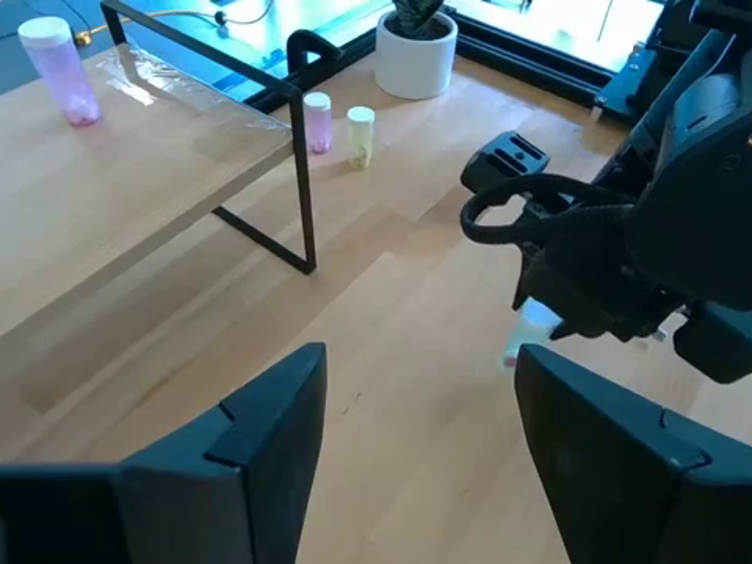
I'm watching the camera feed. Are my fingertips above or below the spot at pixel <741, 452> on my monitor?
In the image, the fingertips are above the spot at pixel <741, 452>.

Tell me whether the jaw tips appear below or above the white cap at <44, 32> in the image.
In the image, the jaw tips are below the white cap at <44, 32>.

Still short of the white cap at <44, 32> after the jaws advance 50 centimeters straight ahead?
No.

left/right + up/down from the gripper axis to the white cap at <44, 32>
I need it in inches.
To line the gripper up with the white cap at <44, 32> in its own frame, it should move 8.2 inches to the left and 3.8 inches up.

